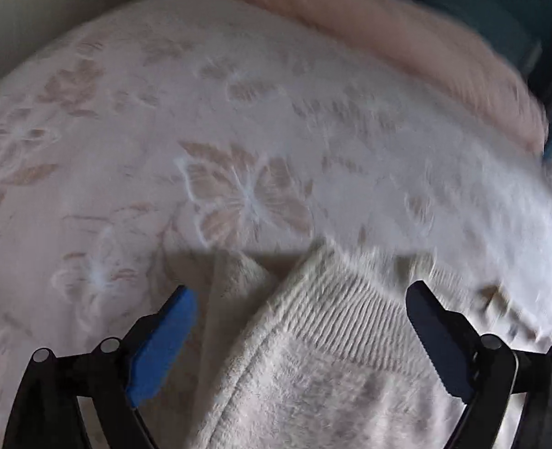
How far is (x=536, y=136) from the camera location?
93.8cm

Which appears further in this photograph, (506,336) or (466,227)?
(466,227)

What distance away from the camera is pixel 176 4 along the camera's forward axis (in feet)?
1.49

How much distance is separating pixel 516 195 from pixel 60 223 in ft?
2.88

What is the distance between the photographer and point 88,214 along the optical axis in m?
0.19

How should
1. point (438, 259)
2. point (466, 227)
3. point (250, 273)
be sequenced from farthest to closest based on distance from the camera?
1. point (466, 227)
2. point (438, 259)
3. point (250, 273)

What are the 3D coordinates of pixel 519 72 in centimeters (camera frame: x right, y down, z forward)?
(162.7, -100.6, 114.5)

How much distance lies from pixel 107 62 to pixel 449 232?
521 mm

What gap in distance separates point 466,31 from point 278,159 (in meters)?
1.33

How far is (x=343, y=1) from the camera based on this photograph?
1.898ft

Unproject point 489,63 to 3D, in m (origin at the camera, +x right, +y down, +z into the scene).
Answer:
(0.955, -0.715, 0.840)

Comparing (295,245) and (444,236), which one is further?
(444,236)

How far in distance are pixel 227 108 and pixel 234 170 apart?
3.84 inches

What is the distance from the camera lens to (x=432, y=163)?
1.373ft

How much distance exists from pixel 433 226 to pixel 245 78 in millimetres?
330

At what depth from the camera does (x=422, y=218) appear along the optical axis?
0.33 m

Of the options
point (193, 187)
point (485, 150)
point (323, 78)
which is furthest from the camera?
point (485, 150)

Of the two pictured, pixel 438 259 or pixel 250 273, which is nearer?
pixel 250 273

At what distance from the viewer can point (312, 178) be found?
29.9cm

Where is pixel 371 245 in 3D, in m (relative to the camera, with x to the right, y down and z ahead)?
(0.096, 0.022, 0.272)

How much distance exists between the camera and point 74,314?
5.83 inches

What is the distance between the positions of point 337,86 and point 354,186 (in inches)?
9.46

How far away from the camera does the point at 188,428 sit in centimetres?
13.9
